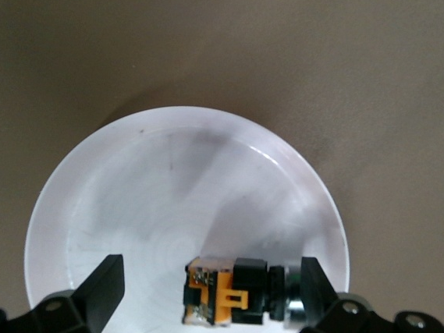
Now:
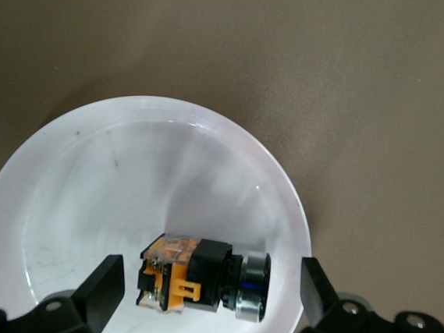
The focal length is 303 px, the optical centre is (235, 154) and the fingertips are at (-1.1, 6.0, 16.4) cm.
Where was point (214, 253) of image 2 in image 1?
[255, 263]
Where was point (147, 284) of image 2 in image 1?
[193, 299]
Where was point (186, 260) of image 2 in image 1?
[230, 268]
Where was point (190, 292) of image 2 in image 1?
[237, 302]
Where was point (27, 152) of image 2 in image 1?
[94, 141]
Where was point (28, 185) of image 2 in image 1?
[87, 171]
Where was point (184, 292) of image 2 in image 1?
[231, 302]
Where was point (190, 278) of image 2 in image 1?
[236, 286]
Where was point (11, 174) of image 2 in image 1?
[75, 159]
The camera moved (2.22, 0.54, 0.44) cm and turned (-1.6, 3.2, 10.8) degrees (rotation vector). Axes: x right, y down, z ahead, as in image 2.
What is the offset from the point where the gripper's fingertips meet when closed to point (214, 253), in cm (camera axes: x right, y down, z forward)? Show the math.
Match in image 1: (255, 263)
Lens distortion: small
With the camera's turn undone = (255, 263) rotated by (1.6, -3.2, -10.8) degrees = (257, 249)
Disparity in x = 257 - 214 = 43 px
Pixels from centre = 257 - 235 = 22 px
Depth = (focal length * move right - pixels from centre * move ahead) / disparity = (303 * 2.22 - 22 * 0.44) / 43 = (672.66 - 9.68) / 43 = 662.98 / 43 = 15.4 cm
Right of the camera = (x - centre x) * depth / focal length = (214 - 235) * 15.4 / 303 = -1.1 cm
Down from the camera = (y - centre y) * depth / focal length = (253 - 154) * 15.4 / 303 = 5.0 cm
Offset = (right, down, depth) - fingertips = (-1.1, 5.0, 15.4) - (-1.1, 6.0, 16.4) = (0.0, -1.0, -1.0) cm
If I closed now, would that point be between the fingertips? maybe
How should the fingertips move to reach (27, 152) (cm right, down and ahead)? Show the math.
Match in image 1: (94, 141)
Lens distortion: small
With the camera's turn undone = (94, 141) rotated by (1.6, -3.2, -10.8) degrees = (72, 161)
Disparity in x = 72 - 27 = 45 px
Pixels from centre = 72 - 235 = -163 px
Depth = (focal length * move right - pixels from centre * move ahead) / disparity = (303 * 2.22 - (-163) * 0.44) / 45 = (672.66 - (-71.72)) / 45 = 744.38 / 45 = 16.5 cm
Right of the camera = (x - centre x) * depth / focal length = (27 - 235) * 16.5 / 303 = -11.3 cm
Down from the camera = (y - centre y) * depth / focal length = (152 - 154) * 16.5 / 303 = -0.1 cm
Offset = (right, down, depth) - fingertips = (-11.3, -0.1, 16.5) - (-1.1, 6.0, 16.4) = (-10.2, -6.1, 0.1) cm
If I closed now, would that point be between the fingertips? no
